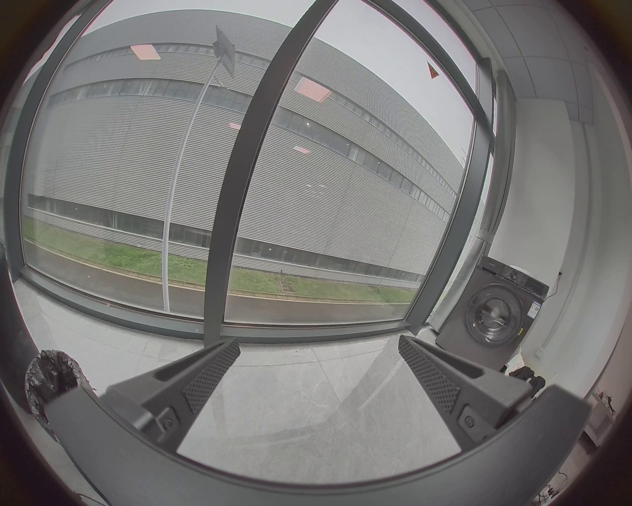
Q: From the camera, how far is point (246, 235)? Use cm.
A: Point (246, 235) is at a depth of 60.0 centimeters.
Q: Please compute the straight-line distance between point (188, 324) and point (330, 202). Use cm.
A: Taking depth into account, point (188, 324) and point (330, 202) are 80.0 centimeters apart.
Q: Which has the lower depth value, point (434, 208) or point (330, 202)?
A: Comparing how far point (434, 208) and point (330, 202) are from the camera, the nearer is point (330, 202).
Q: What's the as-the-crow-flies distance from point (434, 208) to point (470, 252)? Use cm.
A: The actual distance between point (434, 208) and point (470, 252) is close to 59.9 centimeters.
